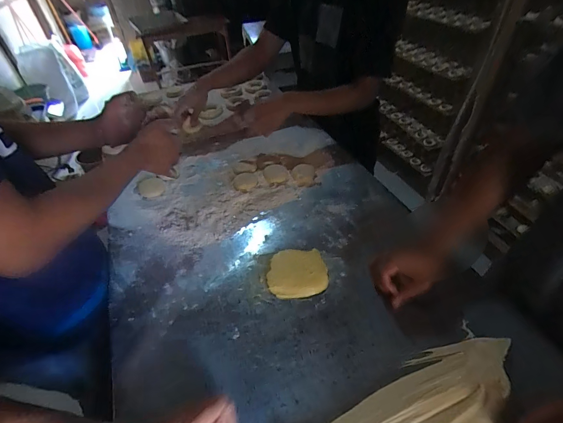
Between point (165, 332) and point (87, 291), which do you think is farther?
point (87, 291)

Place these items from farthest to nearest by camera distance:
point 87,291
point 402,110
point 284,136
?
point 402,110 > point 284,136 > point 87,291

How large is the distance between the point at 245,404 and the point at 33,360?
0.364 meters

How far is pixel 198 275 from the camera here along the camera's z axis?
1.912 ft

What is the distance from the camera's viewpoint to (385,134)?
2.166 metres

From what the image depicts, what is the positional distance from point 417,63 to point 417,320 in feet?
6.483

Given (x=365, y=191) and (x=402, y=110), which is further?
(x=402, y=110)

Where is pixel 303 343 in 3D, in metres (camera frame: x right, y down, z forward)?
(0.034, 0.208, 0.482)

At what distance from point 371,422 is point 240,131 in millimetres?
764

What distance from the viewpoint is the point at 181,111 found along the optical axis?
0.990 m

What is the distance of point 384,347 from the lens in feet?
1.558

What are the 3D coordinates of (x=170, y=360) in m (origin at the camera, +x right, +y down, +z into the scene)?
(-0.172, 0.230, 0.473)

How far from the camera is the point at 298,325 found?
0.503m

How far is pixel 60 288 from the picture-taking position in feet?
1.632

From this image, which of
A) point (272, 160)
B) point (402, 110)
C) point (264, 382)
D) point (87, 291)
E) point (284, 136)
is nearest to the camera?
point (264, 382)

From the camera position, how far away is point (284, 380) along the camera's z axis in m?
0.443

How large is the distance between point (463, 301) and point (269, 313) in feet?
1.057

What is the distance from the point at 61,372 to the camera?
1.767 ft

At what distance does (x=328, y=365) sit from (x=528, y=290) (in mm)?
346

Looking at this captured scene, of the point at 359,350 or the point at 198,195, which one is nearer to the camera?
the point at 359,350

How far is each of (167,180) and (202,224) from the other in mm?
215

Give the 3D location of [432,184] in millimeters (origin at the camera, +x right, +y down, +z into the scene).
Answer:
(932, -164, 1885)

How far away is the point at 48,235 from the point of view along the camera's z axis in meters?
0.395
